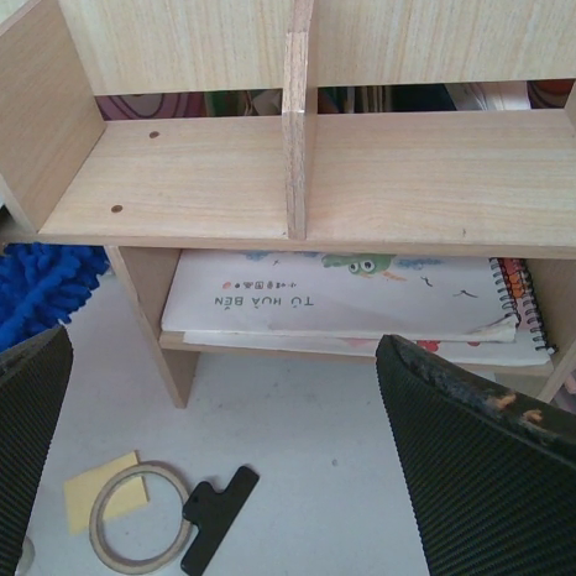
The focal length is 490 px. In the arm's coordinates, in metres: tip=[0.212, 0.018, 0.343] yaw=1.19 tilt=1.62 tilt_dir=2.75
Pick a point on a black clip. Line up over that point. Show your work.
Black clip: pixel (211, 511)
Where the gripper would land: below the picture
Offset right in the picture: about -0.056 m
Offset up in the picture: about 0.058 m
Picture right, in the arm's axes = (cos(yaw), sin(yaw)) = (cos(1.19), sin(1.19)) = (0.372, 0.928)
Picture up, in the arm's axes = (-sin(yaw), cos(yaw)) = (-0.928, 0.372)
Move = offset right * picture right + offset up * picture up = -0.056 * (0.372, 0.928) + 0.058 * (-0.928, 0.372) = (-0.075, -0.030) m
Goal = tip + move = (0.212, 0.018) + (-0.075, -0.030) = (0.137, -0.012) m
Distance to move = sqrt((-0.075)^2 + (-0.030)^2) = 0.081 m
Lined up before moving (within 0.02 m)? 0.081 >= 0.02, so no
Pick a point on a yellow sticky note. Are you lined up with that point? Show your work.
Yellow sticky note: pixel (85, 486)
Where the gripper would land: below the picture
Offset right in the picture: about -0.182 m
Offset up in the picture: about 0.088 m
Picture right, in the arm's axes = (cos(yaw), sin(yaw)) = (cos(1.19), sin(1.19)) = (0.372, 0.928)
Picture up, in the arm's axes = (-sin(yaw), cos(yaw)) = (-0.928, 0.372)
Move = offset right * picture right + offset up * picture up = -0.182 * (0.372, 0.928) + 0.088 * (-0.928, 0.372) = (-0.149, -0.136) m
Goal = tip + move = (0.212, 0.018) + (-0.149, -0.136) = (0.063, -0.118) m
Distance to move = sqrt((-0.149)^2 + (-0.136)^2) = 0.202 m
Lined up (within 0.02 m)? 0.202 >= 0.02, so no
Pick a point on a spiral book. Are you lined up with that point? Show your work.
Spiral book: pixel (297, 294)
Where the gripper would land: below the picture
Offset right in the picture: about 0.034 m
Offset up in the picture: about 0.190 m
Picture right, in the arm's axes = (cos(yaw), sin(yaw)) = (cos(1.19), sin(1.19)) = (0.372, 0.928)
Picture up, in the arm's axes = (-sin(yaw), cos(yaw)) = (-0.928, 0.372)
Move = offset right * picture right + offset up * picture up = 0.034 * (0.372, 0.928) + 0.190 * (-0.928, 0.372) = (-0.164, 0.102) m
Goal = tip + move = (0.212, 0.018) + (-0.164, 0.102) = (0.048, 0.120) m
Distance to move = sqrt((-0.164)^2 + 0.102^2) = 0.193 m
Lined up (within 0.02 m)? 0.193 >= 0.02, so no
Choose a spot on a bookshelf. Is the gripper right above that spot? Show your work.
Bookshelf: pixel (528, 186)
Where the gripper would land: below the picture
Offset right in the picture: about 0.181 m
Offset up in the picture: about 0.168 m
Picture right, in the arm's axes = (cos(yaw), sin(yaw)) = (cos(1.19), sin(1.19)) = (0.372, 0.928)
Picture up, in the arm's axes = (-sin(yaw), cos(yaw)) = (-0.928, 0.372)
Move = offset right * picture right + offset up * picture up = 0.181 * (0.372, 0.928) + 0.168 * (-0.928, 0.372) = (-0.089, 0.230) m
Goal = tip + move = (0.212, 0.018) + (-0.089, 0.230) = (0.123, 0.248) m
Distance to move = sqrt((-0.089)^2 + 0.230^2) = 0.247 m
Lined up (within 0.02 m)? 0.247 >= 0.02, so no
